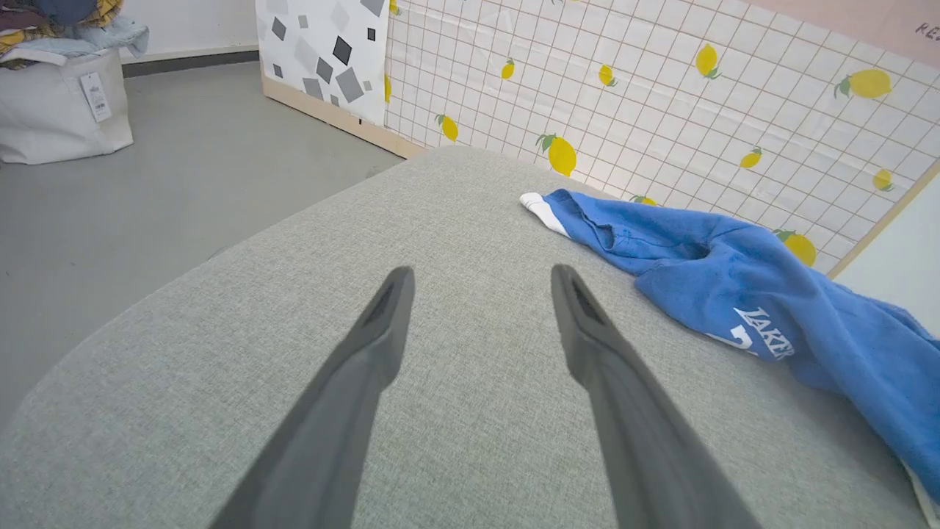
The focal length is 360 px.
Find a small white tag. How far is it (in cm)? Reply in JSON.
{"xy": [92, 89], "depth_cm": 78.9}
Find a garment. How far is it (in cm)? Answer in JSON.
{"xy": [720, 274], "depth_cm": 24.7}
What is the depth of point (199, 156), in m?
0.968
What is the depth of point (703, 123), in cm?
76.1
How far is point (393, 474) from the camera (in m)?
0.163
